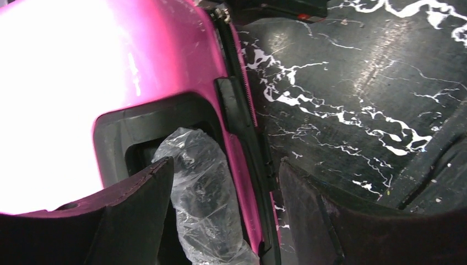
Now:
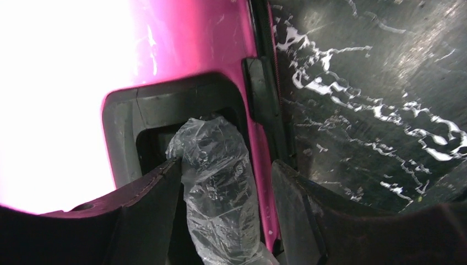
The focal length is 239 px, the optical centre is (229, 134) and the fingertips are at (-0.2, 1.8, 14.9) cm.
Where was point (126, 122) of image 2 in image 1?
[116, 140]
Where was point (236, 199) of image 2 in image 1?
[221, 198]
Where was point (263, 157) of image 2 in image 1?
[240, 165]
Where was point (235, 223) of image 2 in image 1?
[222, 221]
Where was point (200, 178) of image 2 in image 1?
[189, 181]
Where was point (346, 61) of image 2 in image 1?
[308, 75]
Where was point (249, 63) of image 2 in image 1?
[220, 83]
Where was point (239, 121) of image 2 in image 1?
[215, 132]
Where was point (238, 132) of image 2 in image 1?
[216, 142]
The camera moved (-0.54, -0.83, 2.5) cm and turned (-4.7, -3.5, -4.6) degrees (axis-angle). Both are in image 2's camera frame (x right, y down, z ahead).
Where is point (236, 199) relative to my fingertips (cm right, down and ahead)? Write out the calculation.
Same point in image 1: (221, 198)
Lens distortion: small
Corrected for the turn = (221, 198) rotated by (4.7, 3.5, 4.6) degrees = (231, 177)
Shift in y = 177 - 199 = -22 px
Pixels from centre = 177 - 134 = 43 px
Depth = (focal length × move down - pixels from centre × move ahead) / shift = (239 × (-0.83) - 43 × 2.5) / (-22) = (-198.37 - 107.5) / (-22) = -305.87 / (-22) = 13.9 cm
Right of the camera = (x - centre x) × depth / focal length = (236 - 229) × 13.9 / 239 = 0.4 cm
Down from the camera = (y - centre y) × depth / focal length = (199 - 134) × 13.9 / 239 = 3.8 cm
From the fingertips = (right, down, depth) - fingertips = (0.4, 3.8, 13.9) - (-0.2, 1.8, 14.9) = (0.6, 2.0, -1.0) cm
Between the fingers? yes
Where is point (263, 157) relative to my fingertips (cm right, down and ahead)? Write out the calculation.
Same point in image 1: (240, 165)
Lens distortion: small
Corrected for the turn = (240, 165) rotated by (4.7, 3.5, 4.6) degrees = (253, 147)
Shift in x = 253 - 263 = -10 px
Pixels from centre = 253 - 229 = 24 px
Depth = (focal length × move right - pixels from centre × move ahead) / shift = (239 × (-0.54) - 24 × 2.5) / (-10) = (-129.06 - 60) / (-10) = -189.06 / (-10) = 18.9 cm
Right of the camera = (x - centre x) × depth / focal length = (263 - 229) × 18.9 / 239 = 2.7 cm
Down from the camera = (y - centre y) × depth / focal length = (157 - 134) × 18.9 / 239 = 1.8 cm
From the fingertips = (right, down, depth) - fingertips = (2.7, 1.8, 18.9) - (-0.2, 1.8, 14.9) = (2.9, 0.0, 4.0) cm
Between the fingers? no
